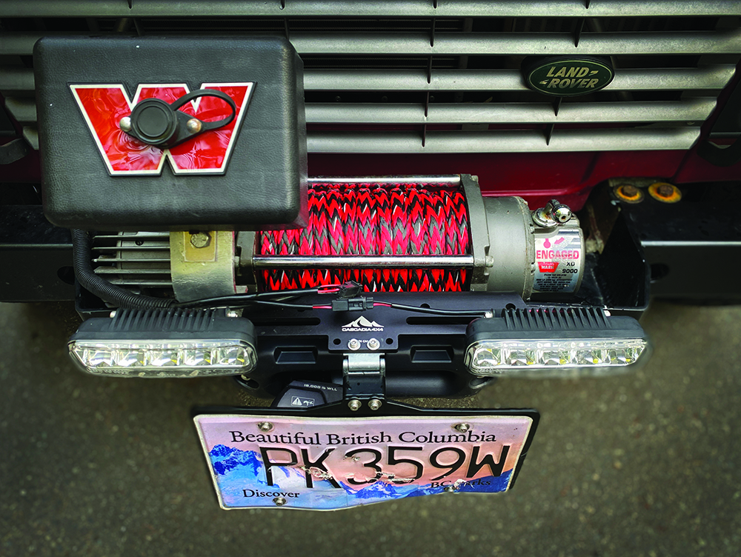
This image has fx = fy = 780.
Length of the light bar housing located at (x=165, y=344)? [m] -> 0.162 m or so.
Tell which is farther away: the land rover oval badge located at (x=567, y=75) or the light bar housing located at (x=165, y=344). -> The more distant is the land rover oval badge.
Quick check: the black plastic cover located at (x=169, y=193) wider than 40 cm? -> no
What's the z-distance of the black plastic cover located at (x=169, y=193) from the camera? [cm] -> Estimated at 65.3 cm.
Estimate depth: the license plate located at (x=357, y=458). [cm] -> Around 74.5 cm.
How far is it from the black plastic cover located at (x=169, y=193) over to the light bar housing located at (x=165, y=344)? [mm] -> About 131 mm, straight-line.
